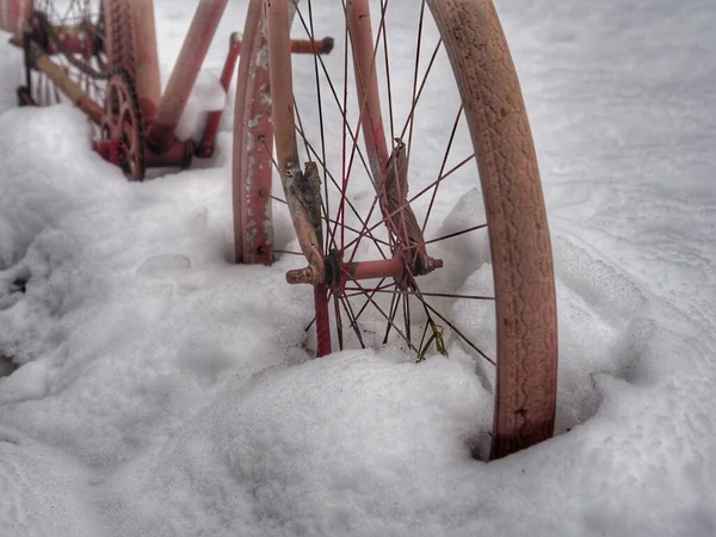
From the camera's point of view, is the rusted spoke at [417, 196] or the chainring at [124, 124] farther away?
The chainring.
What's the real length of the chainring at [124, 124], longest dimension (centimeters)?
~16.5 cm.
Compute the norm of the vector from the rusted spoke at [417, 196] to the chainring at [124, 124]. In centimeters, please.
~53.8 cm.
